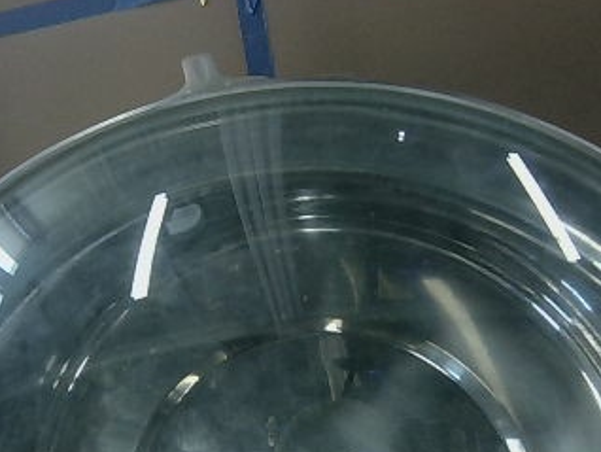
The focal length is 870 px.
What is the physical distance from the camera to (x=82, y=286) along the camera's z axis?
0.743 feet

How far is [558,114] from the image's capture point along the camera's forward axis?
32.1 centimetres

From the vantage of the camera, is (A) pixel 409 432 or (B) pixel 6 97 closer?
(A) pixel 409 432

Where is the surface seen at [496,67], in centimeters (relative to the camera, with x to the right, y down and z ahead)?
(7.1, -5.7, 32.5)

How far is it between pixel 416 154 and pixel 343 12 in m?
0.14

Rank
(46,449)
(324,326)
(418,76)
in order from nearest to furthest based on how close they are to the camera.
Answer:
(46,449) < (324,326) < (418,76)

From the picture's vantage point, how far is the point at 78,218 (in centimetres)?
21.1

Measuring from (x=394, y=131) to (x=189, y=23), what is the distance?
161mm

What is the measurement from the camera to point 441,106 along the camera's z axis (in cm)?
19.2

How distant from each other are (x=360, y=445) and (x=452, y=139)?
124 millimetres

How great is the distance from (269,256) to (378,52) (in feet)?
0.38

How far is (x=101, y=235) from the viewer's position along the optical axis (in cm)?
21.7

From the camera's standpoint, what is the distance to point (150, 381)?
0.882 feet

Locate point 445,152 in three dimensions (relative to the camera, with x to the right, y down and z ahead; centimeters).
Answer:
(3.2, -1.6, 19.9)

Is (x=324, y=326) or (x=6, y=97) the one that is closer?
(x=324, y=326)

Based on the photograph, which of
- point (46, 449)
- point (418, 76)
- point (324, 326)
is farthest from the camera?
point (418, 76)

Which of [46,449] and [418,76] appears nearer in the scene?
[46,449]

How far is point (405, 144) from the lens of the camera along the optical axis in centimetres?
20.0

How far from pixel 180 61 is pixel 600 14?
153 mm

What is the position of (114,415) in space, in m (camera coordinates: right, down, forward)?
(-0.058, 0.059, 0.266)

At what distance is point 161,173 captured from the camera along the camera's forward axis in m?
0.21

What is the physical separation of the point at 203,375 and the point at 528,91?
0.510 feet

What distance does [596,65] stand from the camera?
1.054ft
